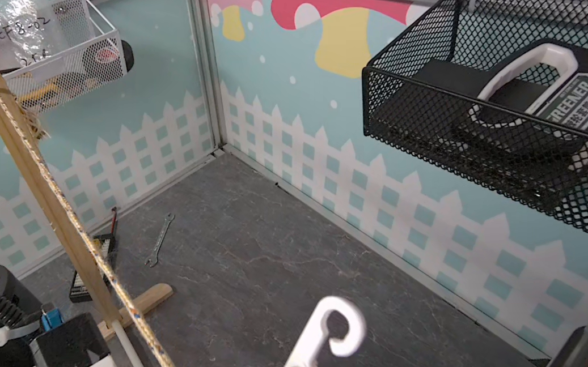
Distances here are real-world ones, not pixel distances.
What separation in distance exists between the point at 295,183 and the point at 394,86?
0.52m

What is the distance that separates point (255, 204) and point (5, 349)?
2.107 feet

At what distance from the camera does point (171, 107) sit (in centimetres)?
87.5

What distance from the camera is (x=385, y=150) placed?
0.68 m

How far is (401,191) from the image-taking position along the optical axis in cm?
69.4

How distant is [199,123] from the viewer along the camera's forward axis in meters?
0.96

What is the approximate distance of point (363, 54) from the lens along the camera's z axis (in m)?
0.62

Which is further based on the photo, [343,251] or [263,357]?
[343,251]

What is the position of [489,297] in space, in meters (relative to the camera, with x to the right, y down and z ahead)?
(0.280, 0.163, 0.673)

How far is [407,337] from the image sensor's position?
0.63m

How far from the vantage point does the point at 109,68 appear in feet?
1.89

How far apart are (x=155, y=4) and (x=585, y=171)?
0.71m

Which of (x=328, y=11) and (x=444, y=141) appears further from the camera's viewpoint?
(x=328, y=11)

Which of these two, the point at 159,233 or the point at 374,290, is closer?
the point at 374,290

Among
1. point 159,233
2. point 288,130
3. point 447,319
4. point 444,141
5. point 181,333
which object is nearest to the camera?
point 444,141

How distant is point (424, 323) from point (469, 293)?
97 mm

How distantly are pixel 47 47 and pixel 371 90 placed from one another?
494 mm

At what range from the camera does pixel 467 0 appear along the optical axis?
1.496ft

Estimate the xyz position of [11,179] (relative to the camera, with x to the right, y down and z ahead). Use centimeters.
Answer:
(-56.3, -0.8, 64.7)

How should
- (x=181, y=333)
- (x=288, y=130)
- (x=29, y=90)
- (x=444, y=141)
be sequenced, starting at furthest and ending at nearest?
(x=288, y=130) > (x=181, y=333) > (x=29, y=90) > (x=444, y=141)

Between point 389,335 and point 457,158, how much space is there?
13.23 inches

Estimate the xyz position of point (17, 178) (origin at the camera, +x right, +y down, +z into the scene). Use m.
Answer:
(-0.555, -0.010, 0.656)

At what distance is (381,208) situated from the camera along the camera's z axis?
74.2 cm
